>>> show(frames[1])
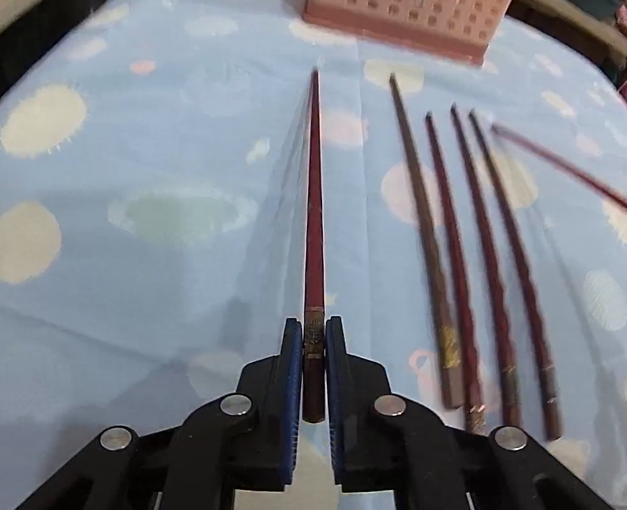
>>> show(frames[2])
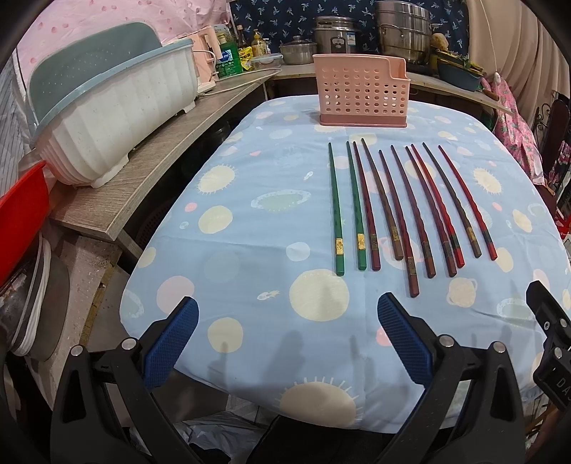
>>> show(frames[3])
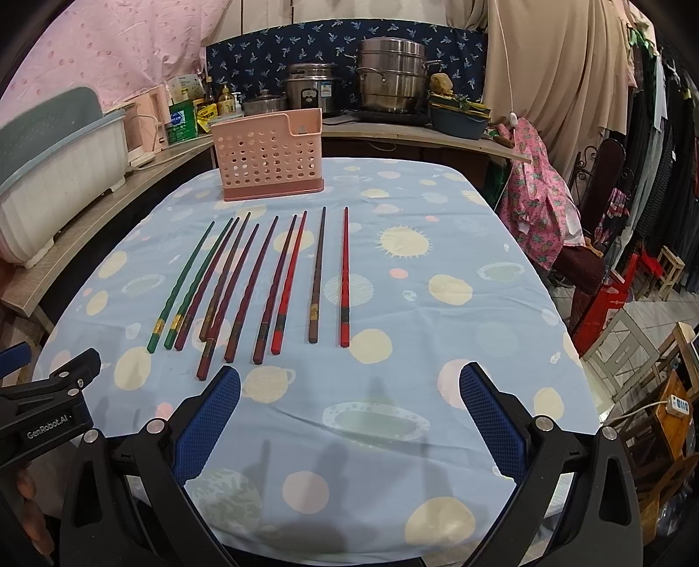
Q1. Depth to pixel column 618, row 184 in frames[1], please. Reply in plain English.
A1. The depth of pixel column 618, row 184 in frames[1] is 0.287 m.

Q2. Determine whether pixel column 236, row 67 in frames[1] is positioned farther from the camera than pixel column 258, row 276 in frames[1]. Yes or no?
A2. yes

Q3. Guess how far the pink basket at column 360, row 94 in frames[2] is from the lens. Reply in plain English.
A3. The image puts the pink basket at column 360, row 94 in frames[2] at a depth of 0.333 m.

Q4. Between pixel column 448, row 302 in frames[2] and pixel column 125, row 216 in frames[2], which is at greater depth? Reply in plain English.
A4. Out of pixel column 448, row 302 in frames[2] and pixel column 125, row 216 in frames[2], the one further from the camera is pixel column 125, row 216 in frames[2].

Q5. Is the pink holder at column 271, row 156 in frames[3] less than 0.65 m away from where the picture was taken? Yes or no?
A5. yes

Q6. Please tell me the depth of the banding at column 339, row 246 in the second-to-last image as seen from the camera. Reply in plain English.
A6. From where the picture was taken, the banding at column 339, row 246 in the second-to-last image is about 0.214 m away.

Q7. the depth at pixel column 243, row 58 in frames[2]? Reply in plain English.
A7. The estimated depth of pixel column 243, row 58 in frames[2] from the camera is 0.857 m.

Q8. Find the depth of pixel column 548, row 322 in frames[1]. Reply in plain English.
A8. The depth at pixel column 548, row 322 in frames[1] is 0.194 m.

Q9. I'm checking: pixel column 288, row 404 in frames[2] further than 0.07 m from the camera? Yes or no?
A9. yes

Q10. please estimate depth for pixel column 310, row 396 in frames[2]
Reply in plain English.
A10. Measured from the camera, pixel column 310, row 396 in frames[2] is 0.134 m away.

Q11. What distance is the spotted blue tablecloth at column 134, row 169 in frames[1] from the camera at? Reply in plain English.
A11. The spotted blue tablecloth at column 134, row 169 in frames[1] lies at roughly 0.192 m from the camera.

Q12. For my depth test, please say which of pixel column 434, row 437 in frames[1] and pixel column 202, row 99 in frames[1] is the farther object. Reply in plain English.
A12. Looking at pixel column 434, row 437 in frames[1] and pixel column 202, row 99 in frames[1], the one further back is pixel column 202, row 99 in frames[1].

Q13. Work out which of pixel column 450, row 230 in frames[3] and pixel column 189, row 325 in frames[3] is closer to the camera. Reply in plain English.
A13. In the comparison between pixel column 450, row 230 in frames[3] and pixel column 189, row 325 in frames[3], the closer to the camera is pixel column 189, row 325 in frames[3].

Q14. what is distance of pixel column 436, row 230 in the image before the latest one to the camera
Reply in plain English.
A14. The image puts pixel column 436, row 230 in the image before the latest one at a depth of 0.208 m.

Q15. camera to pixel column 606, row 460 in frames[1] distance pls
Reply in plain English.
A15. From the lens, pixel column 606, row 460 in frames[1] is about 0.154 m away.

